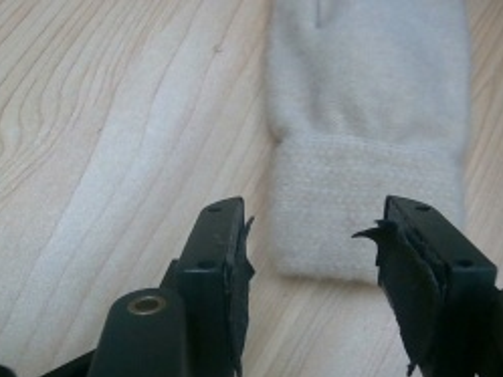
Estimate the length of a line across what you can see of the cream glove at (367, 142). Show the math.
Real span ≈ 7.5 cm
Edges: (277, 142), (467, 142)
Span in the image = 467 - 277 = 190 px
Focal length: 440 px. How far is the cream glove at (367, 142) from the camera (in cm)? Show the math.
Depth = focal length · real span / span in the image = 440 · 7.5 / 190 = 17.4 cm
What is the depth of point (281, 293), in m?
0.165
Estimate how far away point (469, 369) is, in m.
0.082
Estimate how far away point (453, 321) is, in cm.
7.9
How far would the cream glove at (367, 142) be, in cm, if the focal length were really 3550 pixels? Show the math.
Depth = focal length · real span / span in the image = 3550 · 7.5 / 190 = 140.1 cm
